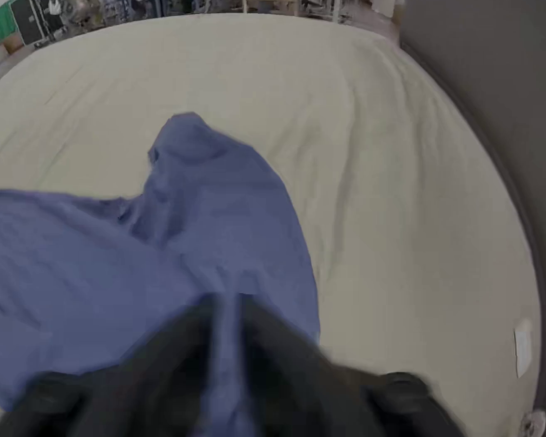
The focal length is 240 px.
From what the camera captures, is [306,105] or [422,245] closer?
[422,245]

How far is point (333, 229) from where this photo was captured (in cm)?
25.5

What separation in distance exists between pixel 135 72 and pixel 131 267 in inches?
18.14

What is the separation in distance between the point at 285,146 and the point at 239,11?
345.9 cm

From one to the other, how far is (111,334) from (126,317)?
0.080 ft

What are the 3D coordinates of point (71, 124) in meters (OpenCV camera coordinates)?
(-0.369, -0.174, 0.304)

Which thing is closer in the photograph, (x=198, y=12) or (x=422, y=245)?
(x=422, y=245)

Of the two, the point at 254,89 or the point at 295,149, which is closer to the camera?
the point at 295,149

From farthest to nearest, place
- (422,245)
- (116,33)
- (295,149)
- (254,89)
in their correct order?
1. (116,33)
2. (254,89)
3. (295,149)
4. (422,245)

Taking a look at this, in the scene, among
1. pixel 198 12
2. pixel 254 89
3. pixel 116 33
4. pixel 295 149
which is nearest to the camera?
pixel 295 149

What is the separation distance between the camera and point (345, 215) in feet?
0.873

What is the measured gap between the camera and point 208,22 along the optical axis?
63.7 centimetres

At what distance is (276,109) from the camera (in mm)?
355

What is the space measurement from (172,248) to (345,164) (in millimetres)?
239

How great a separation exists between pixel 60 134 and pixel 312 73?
1.710 ft

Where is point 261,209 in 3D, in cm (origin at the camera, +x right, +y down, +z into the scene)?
(-1.2, -1.0, 26.1)

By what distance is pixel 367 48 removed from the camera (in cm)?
60.0

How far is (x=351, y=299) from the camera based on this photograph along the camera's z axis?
0.220 metres

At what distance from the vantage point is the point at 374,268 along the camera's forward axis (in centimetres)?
23.8

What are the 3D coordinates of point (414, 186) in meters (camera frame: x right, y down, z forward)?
(0.203, -0.041, 0.303)

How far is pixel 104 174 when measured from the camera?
0.257 meters

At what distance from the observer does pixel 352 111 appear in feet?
1.233

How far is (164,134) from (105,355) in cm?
28.7
